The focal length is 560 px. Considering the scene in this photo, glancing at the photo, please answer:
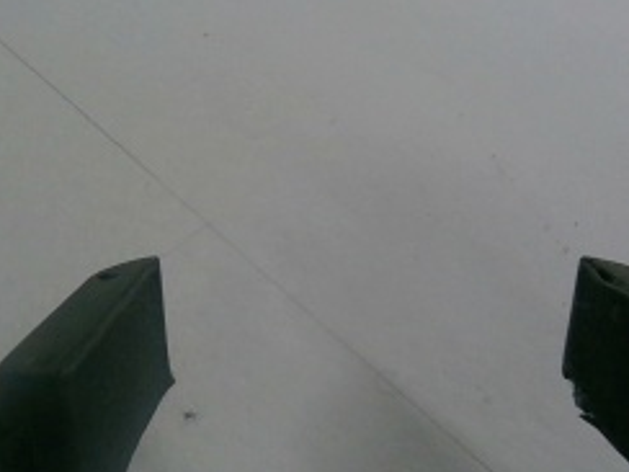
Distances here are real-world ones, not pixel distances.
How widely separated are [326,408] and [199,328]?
4.1 cm

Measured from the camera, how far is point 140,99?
8.15 inches

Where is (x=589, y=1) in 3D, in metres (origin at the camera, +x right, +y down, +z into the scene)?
(0.123, -0.105, 0.255)

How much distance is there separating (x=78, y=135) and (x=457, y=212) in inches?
5.15

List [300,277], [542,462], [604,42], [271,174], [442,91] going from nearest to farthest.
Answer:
[542,462] → [300,277] → [271,174] → [442,91] → [604,42]

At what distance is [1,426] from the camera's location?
64mm

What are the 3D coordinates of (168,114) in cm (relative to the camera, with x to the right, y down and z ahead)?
(-5.2, -4.3, 20.3)

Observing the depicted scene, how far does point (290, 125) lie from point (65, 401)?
151 mm

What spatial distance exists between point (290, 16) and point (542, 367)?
173mm

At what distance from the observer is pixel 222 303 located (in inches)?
6.24

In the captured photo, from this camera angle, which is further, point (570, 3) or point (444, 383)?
point (570, 3)

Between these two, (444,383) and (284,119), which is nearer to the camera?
(444,383)

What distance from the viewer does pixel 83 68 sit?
8.50 inches

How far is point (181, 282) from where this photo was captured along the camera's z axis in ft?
0.531

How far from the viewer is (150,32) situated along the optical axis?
23.0 centimetres

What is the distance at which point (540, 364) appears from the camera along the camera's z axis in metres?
0.151

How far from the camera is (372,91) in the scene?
214 millimetres

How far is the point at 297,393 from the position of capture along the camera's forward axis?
0.144m

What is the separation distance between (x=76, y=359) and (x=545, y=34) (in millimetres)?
236

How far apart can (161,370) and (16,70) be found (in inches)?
6.68

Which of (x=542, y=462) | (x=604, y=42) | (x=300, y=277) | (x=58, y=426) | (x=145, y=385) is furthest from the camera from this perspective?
(x=604, y=42)

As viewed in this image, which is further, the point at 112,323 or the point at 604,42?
the point at 604,42

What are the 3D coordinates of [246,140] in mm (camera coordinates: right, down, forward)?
(-24, -33, 196)
